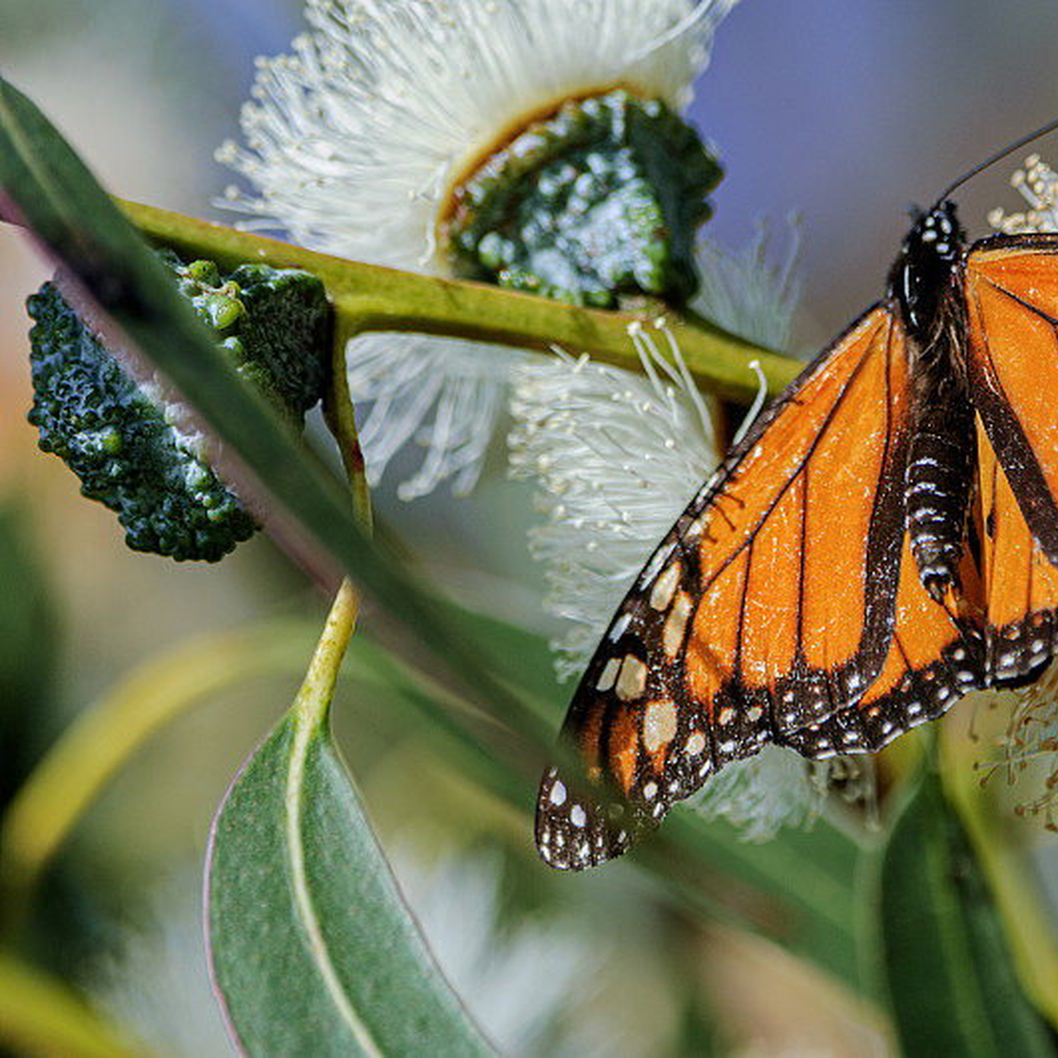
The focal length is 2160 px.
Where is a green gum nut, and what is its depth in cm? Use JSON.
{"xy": [148, 429], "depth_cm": 15.3}
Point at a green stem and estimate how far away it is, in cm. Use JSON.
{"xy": [471, 307], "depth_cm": 17.1}
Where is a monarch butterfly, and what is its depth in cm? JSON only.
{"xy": [937, 505], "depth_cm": 16.7}
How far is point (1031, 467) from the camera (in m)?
0.17
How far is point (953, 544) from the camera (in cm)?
16.6
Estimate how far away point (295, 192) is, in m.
0.21
